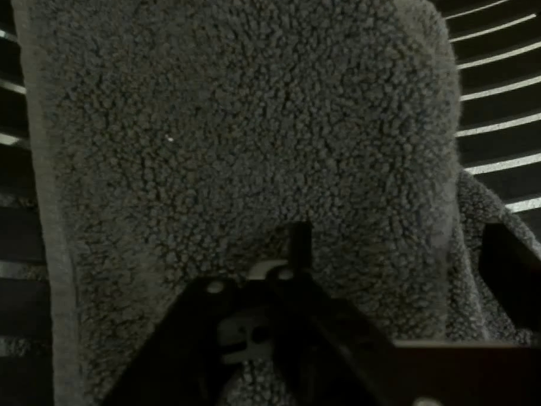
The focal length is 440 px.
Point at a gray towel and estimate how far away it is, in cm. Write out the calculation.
Position in the image: (238, 127)
Endpoints: (37, 193), (456, 146)
Span in the image = sqrt((456 - 37)**2 + (193 - 146)**2) = 422 px
Real span ~ 15.7 cm
Distance = focal length * real span / span in the image = 440 * 15.7 / 422 = 16.4 cm
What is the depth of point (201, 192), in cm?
16.0
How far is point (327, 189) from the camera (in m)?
0.159
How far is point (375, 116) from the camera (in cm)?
15.8
